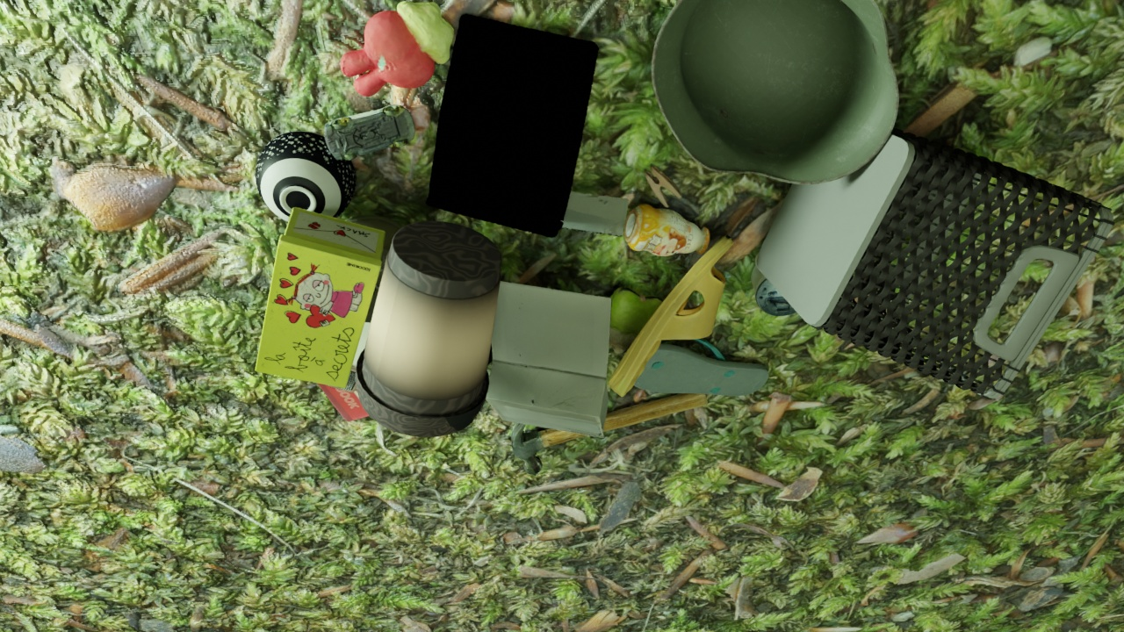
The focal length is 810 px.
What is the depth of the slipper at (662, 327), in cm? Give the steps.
Opposite edges: (732, 244), (608, 387)
True size across the line of sight ≈ 25.7 cm
Apparent size = √((732 - 608)² + (387 - 244)²) = 189 px
Distance from the camera = focal length × true size / apparent size = 810 × 25.7 / 189 = 110.1 cm
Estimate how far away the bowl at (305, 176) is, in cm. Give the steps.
Opposite edges: (255, 177), (356, 177)
True size across the line of sight ≈ 12.5 cm
Apparent size = 356 - 255 = 101 px
Distance from the camera = focal length × true size / apparent size = 810 × 12.5 / 101 = 100.2 cm
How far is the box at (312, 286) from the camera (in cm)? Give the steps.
Opposite edges: (339, 218), (298, 380)
True size across the line of sight ≈ 21.0 cm
Apparent size = √((339 - 298)² + (380 - 218)²) = 167 px
Distance from the camera = focal length × true size / apparent size = 810 × 21.0 / 167 = 101.9 cm
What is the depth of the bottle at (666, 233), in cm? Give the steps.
Opposite edges: (624, 224), (709, 241)
True size across the line of sight ≈ 11.5 cm
Apparent size = √((709 - 624)² + (241 - 224)²) = 87 px
Distance from the camera = focal length × true size / apparent size = 810 × 11.5 / 87 = 107.1 cm
